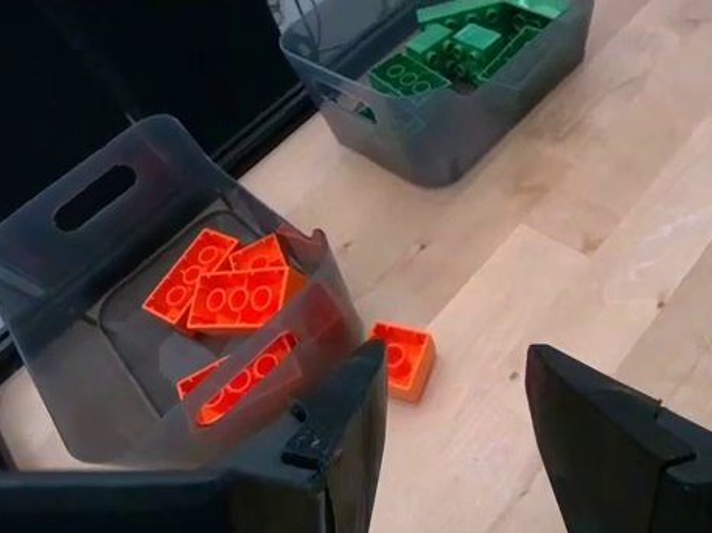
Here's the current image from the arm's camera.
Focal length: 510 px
Do you know how far the fingertips are from the bin at pixel column 78, row 257? -> 31.6 cm in a straight line.
From the tips of the fingers, how far forward along the approach axis is the orange block at pixel column 167, row 303? -> Still 18.2 cm.
Which side of the fingers is the orange block at pixel column 167, row 303 on, and how far over? -> 15.6 cm to the left to line up with the orange block at pixel column 167, row 303.
